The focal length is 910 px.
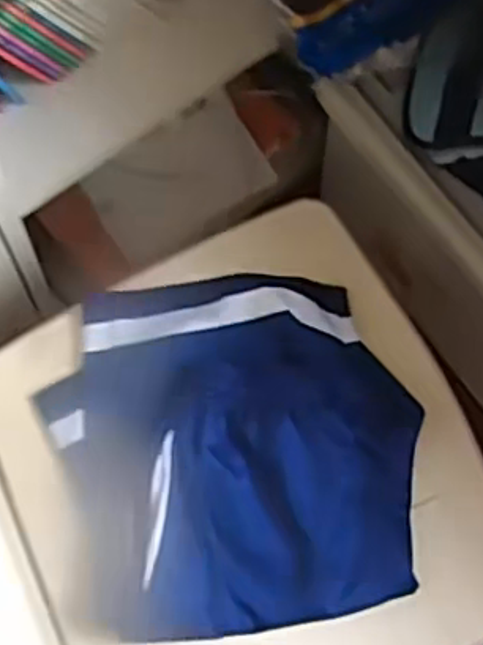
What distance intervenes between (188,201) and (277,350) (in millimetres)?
394

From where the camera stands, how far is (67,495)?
2.675 feet

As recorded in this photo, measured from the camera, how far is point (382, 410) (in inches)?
31.73

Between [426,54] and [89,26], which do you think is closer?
[89,26]

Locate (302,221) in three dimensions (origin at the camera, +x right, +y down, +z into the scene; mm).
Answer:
(59, -98, 879)

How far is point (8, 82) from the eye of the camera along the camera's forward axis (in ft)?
2.856

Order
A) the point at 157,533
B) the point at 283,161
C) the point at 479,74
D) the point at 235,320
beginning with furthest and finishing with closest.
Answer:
the point at 283,161, the point at 479,74, the point at 235,320, the point at 157,533

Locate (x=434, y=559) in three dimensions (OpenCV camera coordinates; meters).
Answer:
(0.163, 0.200, 0.784)

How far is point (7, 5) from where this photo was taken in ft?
2.498

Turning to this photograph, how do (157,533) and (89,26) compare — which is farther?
(89,26)

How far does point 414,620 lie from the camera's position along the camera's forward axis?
2.537 feet

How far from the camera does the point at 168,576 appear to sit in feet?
2.433

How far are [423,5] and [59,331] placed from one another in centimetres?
50.7

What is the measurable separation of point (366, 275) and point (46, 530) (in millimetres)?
378

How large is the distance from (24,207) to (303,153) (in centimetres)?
45.5

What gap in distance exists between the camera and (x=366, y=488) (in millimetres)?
786

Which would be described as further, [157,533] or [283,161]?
[283,161]

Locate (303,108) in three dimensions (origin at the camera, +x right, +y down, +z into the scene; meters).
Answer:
(0.083, -0.286, 1.204)

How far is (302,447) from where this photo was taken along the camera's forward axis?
2.582 ft

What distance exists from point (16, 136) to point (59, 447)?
0.310 m

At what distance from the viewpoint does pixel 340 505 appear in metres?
0.779

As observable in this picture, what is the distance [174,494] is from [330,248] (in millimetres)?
282

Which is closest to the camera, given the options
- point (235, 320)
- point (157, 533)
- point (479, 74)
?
point (157, 533)
